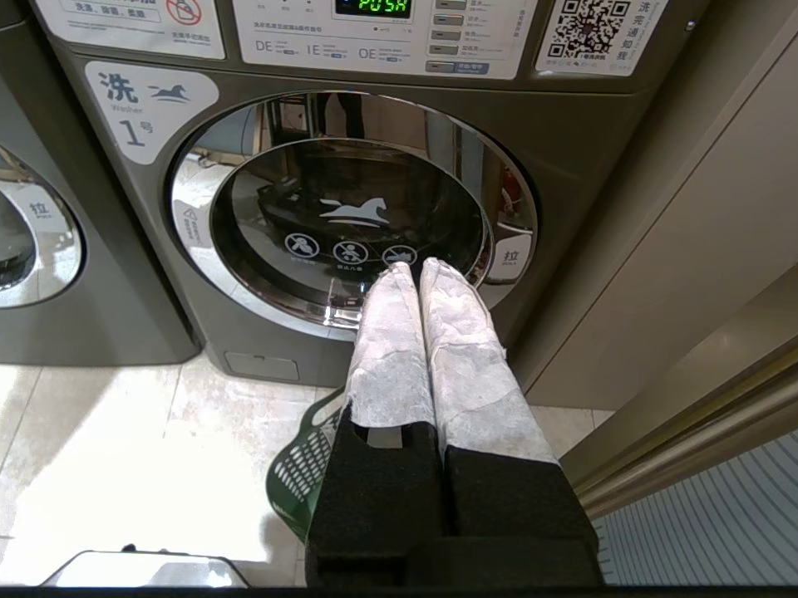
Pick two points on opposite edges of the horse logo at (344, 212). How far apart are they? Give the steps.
Actual size ≈ 7.5 cm
Edges: (324, 212), (378, 212)
Size in pixels = 378 - 324 = 54 px
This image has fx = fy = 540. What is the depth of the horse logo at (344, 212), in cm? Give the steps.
Depth = focal length × actual size / size in pixels = 540 × 7.5 / 54 = 75.0 cm
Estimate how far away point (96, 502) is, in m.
1.115
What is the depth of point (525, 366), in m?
1.150
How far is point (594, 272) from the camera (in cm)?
84.4
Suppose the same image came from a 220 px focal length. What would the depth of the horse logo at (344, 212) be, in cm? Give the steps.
Depth = focal length × actual size / size in pixels = 220 × 7.5 / 54 = 30.6 cm
